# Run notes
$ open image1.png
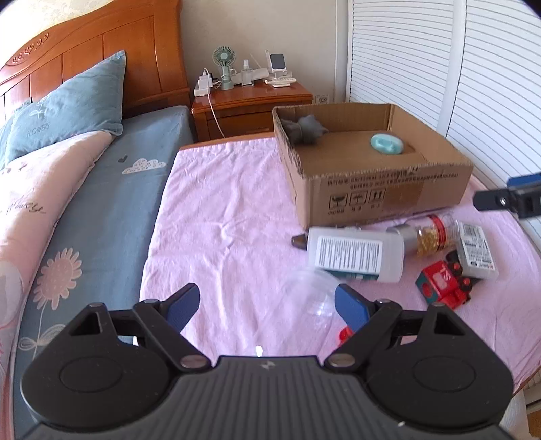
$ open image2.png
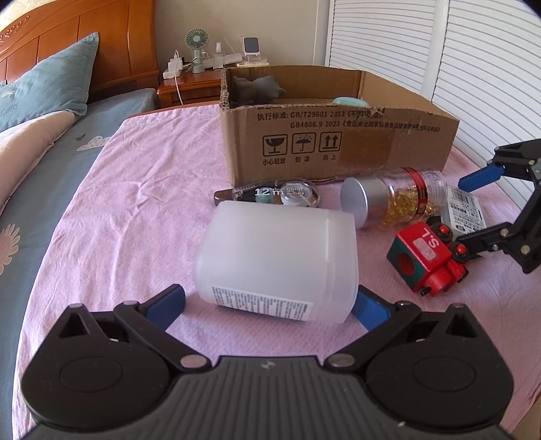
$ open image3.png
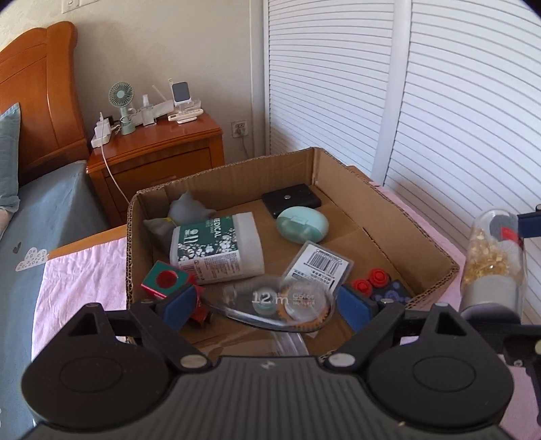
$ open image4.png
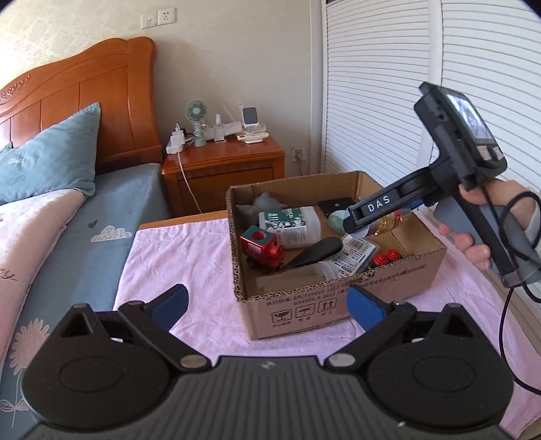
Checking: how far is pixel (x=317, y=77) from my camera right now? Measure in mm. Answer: 1142
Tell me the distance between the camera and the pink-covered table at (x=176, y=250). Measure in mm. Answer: 398
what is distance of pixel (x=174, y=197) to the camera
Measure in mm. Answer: 940
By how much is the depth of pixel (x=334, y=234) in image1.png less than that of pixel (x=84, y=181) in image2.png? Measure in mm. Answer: 41
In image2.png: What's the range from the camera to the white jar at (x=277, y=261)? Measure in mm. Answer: 120
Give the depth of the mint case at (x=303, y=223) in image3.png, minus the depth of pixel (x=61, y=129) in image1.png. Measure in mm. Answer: -399
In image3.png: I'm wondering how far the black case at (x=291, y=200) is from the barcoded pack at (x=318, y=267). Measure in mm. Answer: 120
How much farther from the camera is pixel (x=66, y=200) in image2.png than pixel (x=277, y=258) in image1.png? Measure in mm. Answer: 79
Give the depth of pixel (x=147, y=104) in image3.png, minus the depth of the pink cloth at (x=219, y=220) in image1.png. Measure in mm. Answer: 480
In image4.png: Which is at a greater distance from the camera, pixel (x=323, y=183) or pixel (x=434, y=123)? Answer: pixel (x=323, y=183)
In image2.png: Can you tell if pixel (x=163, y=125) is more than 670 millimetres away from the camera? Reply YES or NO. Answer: NO
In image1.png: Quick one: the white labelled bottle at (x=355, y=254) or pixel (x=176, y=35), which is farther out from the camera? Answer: pixel (x=176, y=35)
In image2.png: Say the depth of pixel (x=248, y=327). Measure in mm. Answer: 138
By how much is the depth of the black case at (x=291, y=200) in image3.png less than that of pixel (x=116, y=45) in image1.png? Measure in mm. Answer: 422
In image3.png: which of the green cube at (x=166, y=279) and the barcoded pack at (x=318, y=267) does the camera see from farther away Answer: barcoded pack
